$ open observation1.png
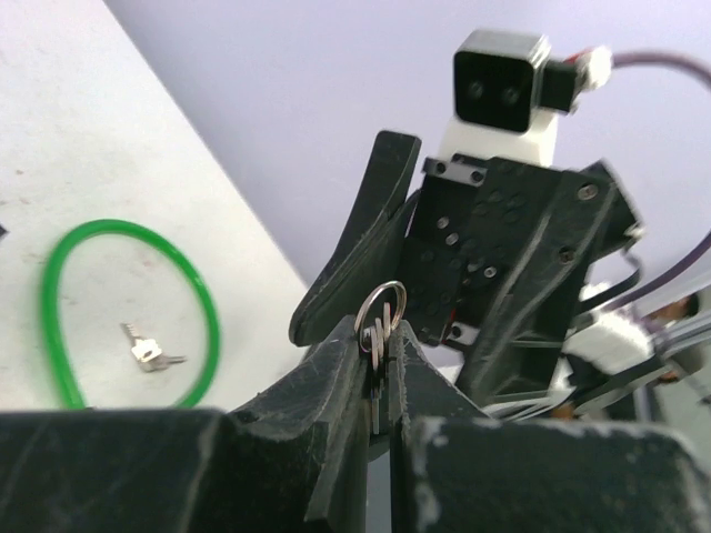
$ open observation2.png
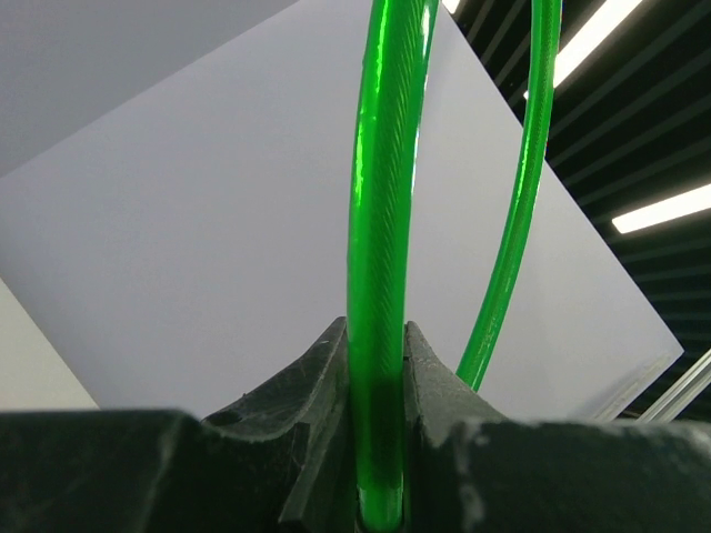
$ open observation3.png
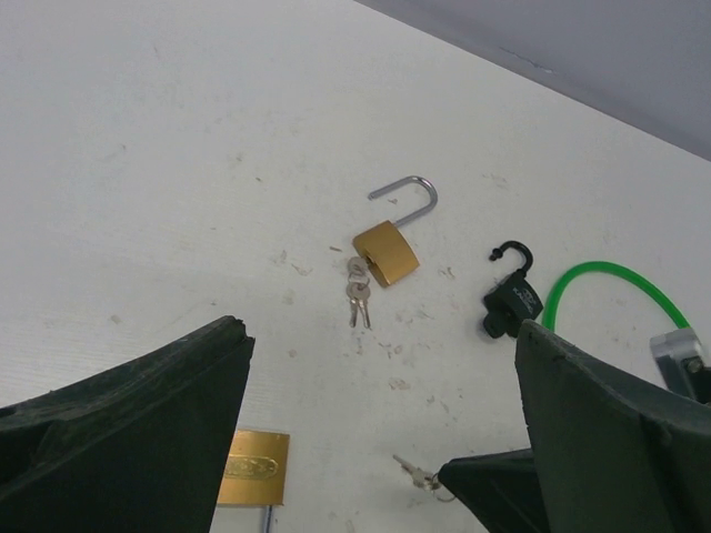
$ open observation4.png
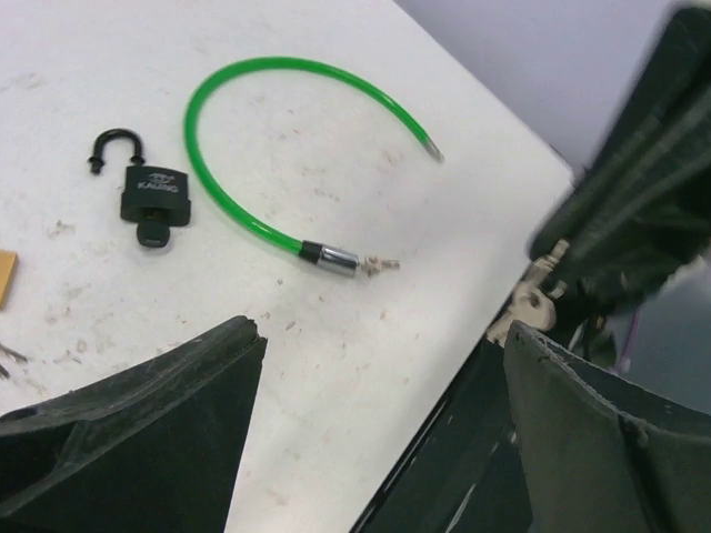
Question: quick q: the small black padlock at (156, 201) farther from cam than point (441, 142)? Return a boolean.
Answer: False

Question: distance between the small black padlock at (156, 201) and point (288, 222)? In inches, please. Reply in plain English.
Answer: Taking depth into account, the small black padlock at (156, 201) and point (288, 222) are 5.0 inches apart.

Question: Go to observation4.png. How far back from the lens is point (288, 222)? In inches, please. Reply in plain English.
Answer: The distance from the camera to point (288, 222) is 19.9 inches.

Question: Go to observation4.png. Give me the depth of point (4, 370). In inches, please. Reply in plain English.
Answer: Point (4, 370) has a depth from the camera of 14.4 inches.

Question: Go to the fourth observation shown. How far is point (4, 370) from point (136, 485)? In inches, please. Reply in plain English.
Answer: Between point (4, 370) and point (136, 485), the distance is 14.1 inches.

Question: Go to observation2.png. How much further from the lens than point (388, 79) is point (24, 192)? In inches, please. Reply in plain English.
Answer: Along the viewing axis, point (24, 192) lies beyond point (388, 79) by 30.1 inches.

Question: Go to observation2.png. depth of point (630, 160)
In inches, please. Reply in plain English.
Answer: From the lens, point (630, 160) is about 100.4 inches away.

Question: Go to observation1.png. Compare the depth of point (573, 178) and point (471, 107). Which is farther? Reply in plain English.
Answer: Comparing point (471, 107) and point (573, 178), the more distant object is point (471, 107).

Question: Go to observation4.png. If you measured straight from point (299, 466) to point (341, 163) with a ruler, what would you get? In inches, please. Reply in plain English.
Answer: Between point (299, 466) and point (341, 163), the distance is 13.0 inches.

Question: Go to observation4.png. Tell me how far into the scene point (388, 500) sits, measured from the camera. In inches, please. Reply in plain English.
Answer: The distance between the lens and point (388, 500) is 16.4 inches.

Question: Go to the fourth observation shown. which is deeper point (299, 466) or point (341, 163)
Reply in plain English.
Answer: Between point (299, 466) and point (341, 163), the object deeper in the scene is point (341, 163).

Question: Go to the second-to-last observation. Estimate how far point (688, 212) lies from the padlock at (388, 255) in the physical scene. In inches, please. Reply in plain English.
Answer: Between the padlock at (388, 255) and point (688, 212), the distance is 21.9 inches.

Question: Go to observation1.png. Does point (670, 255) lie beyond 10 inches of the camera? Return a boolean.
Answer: True

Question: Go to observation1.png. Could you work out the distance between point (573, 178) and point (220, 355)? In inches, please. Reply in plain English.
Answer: The estimated distance from point (220, 355) to point (573, 178) is 17.1 inches.

